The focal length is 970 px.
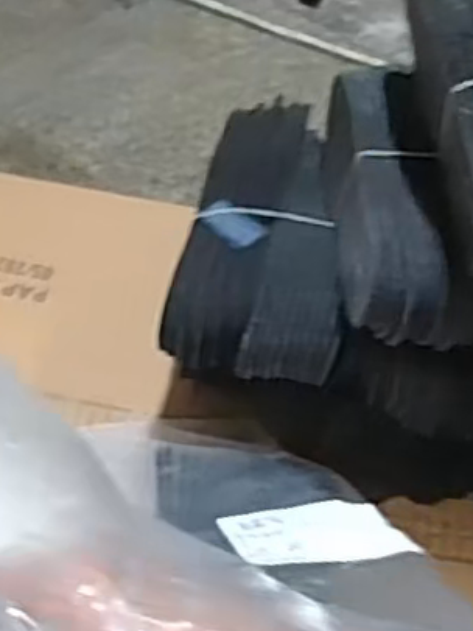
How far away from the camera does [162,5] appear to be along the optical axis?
1.574 meters

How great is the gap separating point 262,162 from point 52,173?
716mm

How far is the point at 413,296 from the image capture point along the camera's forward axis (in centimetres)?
46.7

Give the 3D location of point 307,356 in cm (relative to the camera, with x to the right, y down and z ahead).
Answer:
(3.7, 2.1, 51.9)

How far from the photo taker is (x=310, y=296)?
523 mm

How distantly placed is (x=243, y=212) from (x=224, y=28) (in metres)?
1.042

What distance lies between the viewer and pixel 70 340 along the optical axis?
2.220 ft

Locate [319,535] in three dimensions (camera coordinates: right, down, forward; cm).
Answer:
(4.0, 10.6, 47.8)

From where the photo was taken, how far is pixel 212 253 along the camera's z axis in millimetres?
565

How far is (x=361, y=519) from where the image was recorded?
502 millimetres

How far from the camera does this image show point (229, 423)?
0.626 m

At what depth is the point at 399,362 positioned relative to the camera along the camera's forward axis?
0.516 meters

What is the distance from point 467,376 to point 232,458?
0.455 feet

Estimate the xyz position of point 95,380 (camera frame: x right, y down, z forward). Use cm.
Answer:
(-9.6, 4.4, 65.7)

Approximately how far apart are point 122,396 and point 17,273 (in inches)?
5.20

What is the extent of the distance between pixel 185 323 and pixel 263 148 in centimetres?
14.3

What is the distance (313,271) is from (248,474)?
0.386 feet

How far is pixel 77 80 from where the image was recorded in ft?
4.673
